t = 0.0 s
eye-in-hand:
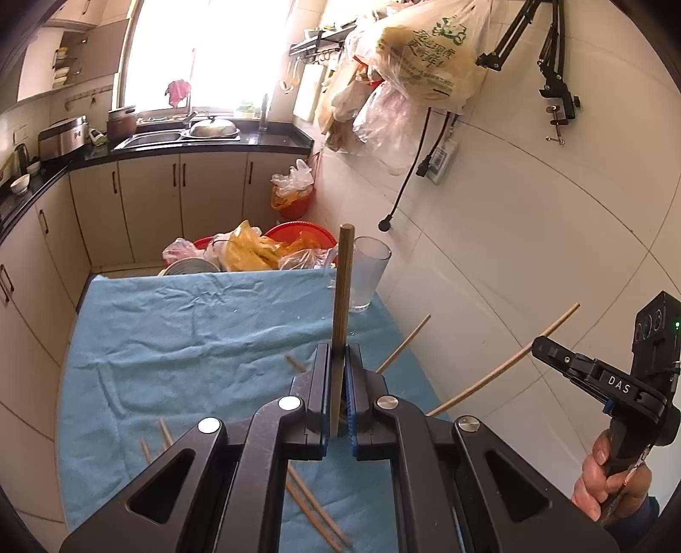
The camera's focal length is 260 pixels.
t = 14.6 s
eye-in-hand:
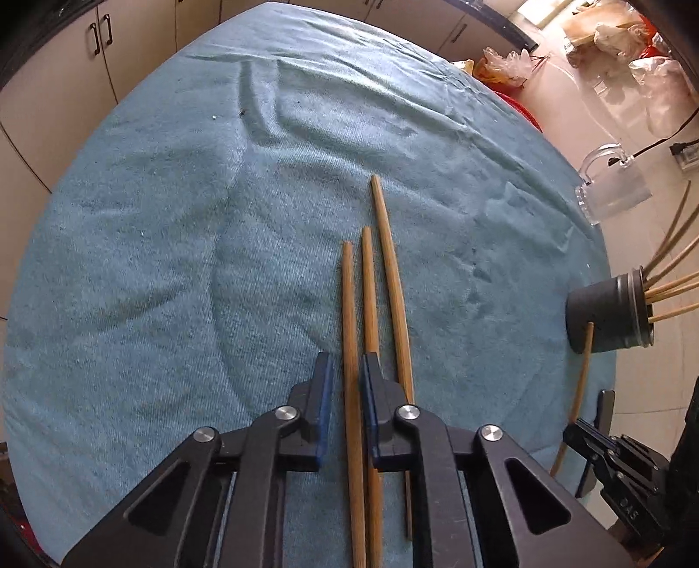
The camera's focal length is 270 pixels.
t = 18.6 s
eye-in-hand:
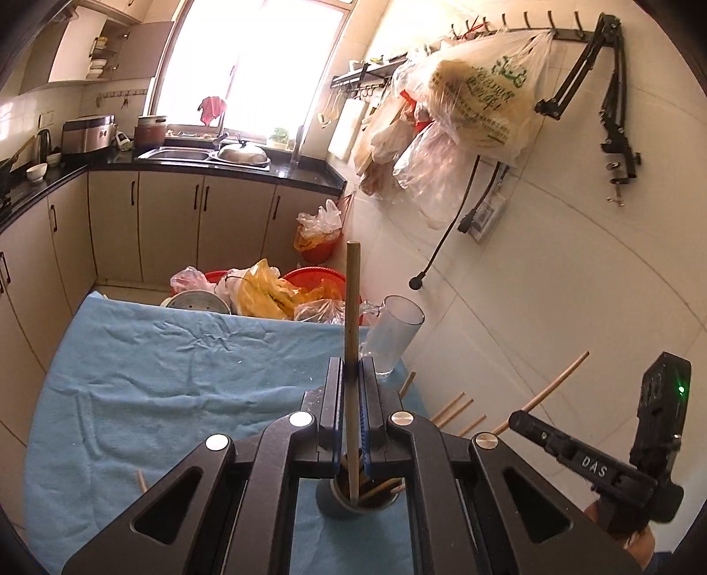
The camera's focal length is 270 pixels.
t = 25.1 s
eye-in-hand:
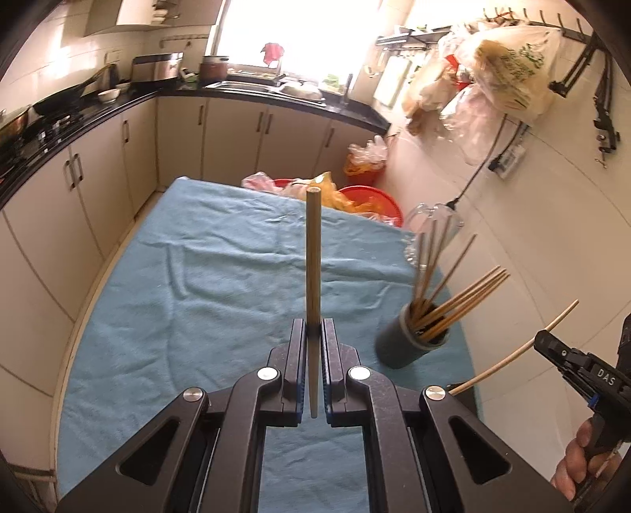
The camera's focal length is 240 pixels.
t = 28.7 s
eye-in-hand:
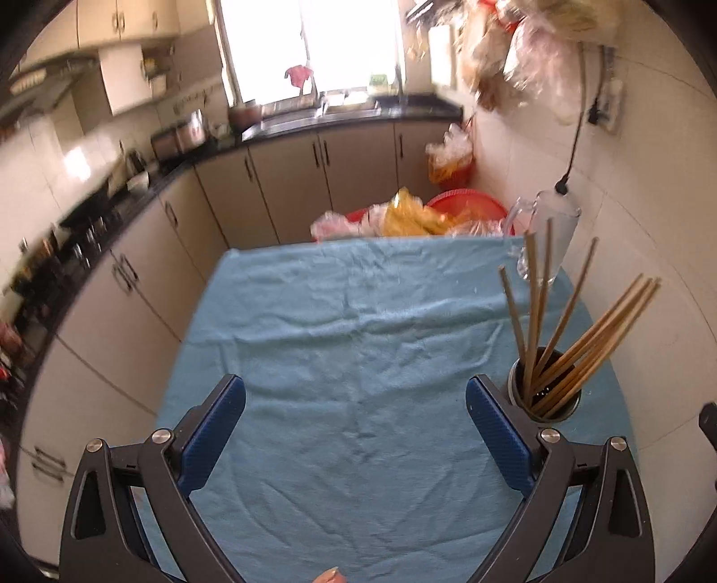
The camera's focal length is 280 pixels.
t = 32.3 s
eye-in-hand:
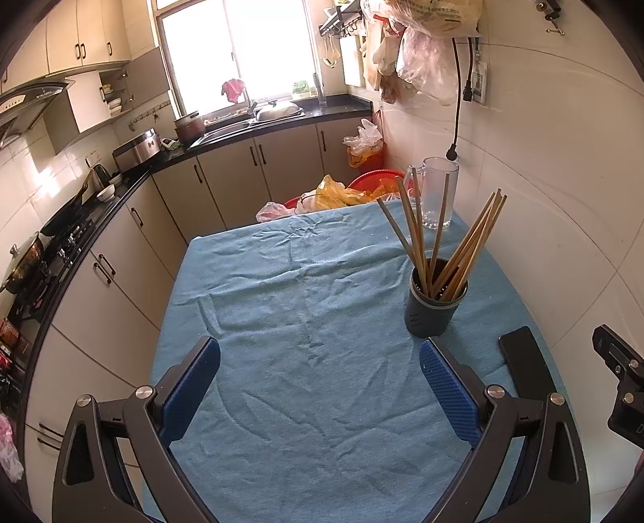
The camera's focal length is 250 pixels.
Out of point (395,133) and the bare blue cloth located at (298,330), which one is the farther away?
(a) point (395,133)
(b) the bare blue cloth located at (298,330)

(a)

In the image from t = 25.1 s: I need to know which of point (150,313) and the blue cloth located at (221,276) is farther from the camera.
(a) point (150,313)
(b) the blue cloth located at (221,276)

(b)

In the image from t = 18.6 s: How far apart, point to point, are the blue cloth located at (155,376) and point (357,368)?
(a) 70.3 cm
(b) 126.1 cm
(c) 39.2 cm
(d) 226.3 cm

(c)

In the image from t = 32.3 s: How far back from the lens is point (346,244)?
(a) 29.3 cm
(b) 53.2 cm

(b)

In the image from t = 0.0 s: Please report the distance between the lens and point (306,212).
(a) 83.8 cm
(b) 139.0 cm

(b)

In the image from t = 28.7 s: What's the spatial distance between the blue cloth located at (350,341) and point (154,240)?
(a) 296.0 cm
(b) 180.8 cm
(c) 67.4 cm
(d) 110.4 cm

(d)

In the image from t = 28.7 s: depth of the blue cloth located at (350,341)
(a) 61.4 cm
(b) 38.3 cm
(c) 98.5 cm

(b)

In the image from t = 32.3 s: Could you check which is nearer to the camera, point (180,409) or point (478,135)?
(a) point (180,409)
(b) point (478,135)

(a)

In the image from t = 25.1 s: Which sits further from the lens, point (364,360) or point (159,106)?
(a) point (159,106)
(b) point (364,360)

(a)

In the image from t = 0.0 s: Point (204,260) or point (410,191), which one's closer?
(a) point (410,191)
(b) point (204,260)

(a)

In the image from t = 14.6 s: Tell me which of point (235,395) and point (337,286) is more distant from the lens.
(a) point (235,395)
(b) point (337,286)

(b)

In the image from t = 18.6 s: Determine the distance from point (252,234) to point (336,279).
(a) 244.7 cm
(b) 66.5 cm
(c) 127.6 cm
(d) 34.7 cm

(b)

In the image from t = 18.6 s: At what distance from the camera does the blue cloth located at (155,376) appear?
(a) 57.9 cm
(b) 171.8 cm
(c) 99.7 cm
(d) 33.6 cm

(d)

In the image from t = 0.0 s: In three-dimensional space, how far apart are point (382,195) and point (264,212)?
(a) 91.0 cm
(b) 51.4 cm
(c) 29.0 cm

(a)

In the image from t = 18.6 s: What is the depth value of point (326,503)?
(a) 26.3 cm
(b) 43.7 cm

(a)

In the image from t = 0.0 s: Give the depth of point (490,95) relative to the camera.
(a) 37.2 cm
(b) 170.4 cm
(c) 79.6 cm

(a)

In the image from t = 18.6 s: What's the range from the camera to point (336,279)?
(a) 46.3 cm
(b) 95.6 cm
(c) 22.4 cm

(b)

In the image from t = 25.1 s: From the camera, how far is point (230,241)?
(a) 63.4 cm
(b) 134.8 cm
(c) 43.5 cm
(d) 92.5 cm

(c)

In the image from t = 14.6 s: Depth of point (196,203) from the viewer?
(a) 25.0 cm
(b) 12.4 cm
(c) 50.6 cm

(b)

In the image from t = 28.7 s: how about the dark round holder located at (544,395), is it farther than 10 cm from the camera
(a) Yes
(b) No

(a)

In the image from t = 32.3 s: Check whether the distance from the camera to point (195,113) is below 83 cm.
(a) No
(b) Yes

(a)

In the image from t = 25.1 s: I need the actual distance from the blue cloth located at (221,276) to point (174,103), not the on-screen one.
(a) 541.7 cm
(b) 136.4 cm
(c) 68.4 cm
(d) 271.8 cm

(b)

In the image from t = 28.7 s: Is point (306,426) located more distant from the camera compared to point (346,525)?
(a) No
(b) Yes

(b)

